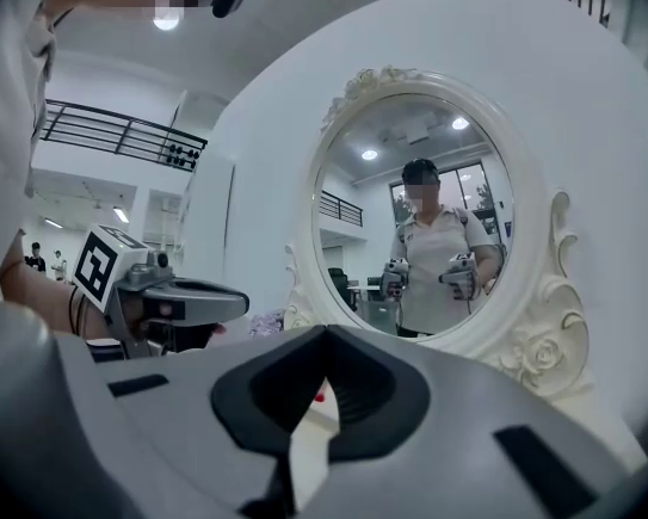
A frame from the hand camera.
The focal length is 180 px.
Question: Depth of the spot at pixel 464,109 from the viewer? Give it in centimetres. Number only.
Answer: 21.1

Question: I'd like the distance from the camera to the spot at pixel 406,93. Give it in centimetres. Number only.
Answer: 29.1

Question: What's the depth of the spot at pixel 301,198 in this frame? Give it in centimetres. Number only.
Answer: 48.4

